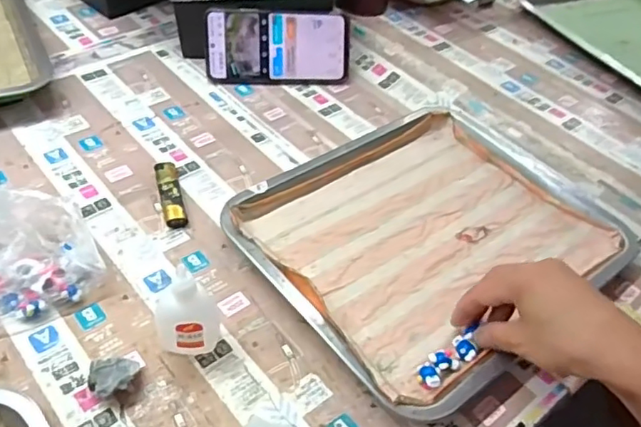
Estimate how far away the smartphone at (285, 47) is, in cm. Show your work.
Opposite edges: (205, 46), (349, 48)
Actual span parallel to the image plane ≈ 16.7 cm
Apparent span = sqrt((349 - 205)^2 + (48 - 46)^2) = 144 px
Focal length ≈ 570 px
Distance from the camera = focal length * actual span / apparent span = 570 * 16.7 / 144 = 66.1 cm
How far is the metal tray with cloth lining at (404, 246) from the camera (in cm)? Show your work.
Opposite edges: (267, 180), (470, 399)
Actual span parallel to the image plane ≈ 27.0 cm
Apparent span = sqrt((470 - 267)^2 + (399 - 180)^2) = 299 px
Distance from the camera = focal length * actual span / apparent span = 570 * 27.0 / 299 = 51.5 cm
